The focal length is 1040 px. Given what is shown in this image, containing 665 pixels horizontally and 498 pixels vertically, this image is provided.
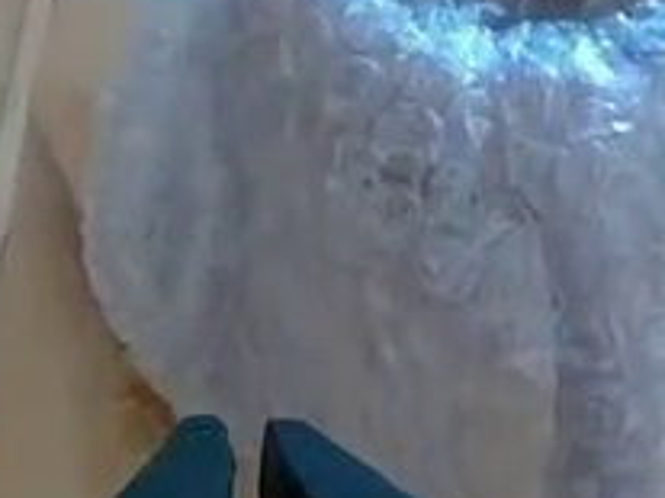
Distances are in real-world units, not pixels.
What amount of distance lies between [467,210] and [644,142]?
0.94 inches

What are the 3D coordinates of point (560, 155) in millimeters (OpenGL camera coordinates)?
(27, 11, -131)

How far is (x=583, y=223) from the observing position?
13.2cm

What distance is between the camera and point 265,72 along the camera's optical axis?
136 mm

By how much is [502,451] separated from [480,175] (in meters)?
0.035

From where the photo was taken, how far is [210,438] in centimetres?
9.8

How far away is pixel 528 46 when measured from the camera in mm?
136

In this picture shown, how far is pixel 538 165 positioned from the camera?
13.0 centimetres

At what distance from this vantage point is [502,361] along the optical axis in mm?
134

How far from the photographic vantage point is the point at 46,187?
0.247 meters

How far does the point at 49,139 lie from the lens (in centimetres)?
25.7

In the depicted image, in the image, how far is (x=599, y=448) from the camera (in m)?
0.134

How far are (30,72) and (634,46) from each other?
176mm

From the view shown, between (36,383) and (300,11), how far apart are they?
115 mm

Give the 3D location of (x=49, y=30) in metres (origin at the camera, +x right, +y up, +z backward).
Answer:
(-0.078, 0.060, -0.282)

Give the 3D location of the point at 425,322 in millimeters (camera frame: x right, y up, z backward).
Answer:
(11, -9, -134)

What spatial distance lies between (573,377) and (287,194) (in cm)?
4.2

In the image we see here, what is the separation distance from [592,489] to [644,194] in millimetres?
37
